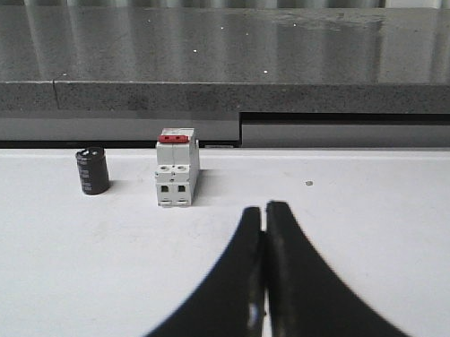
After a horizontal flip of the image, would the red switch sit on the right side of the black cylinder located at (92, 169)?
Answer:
no
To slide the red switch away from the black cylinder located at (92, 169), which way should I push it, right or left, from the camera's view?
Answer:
right
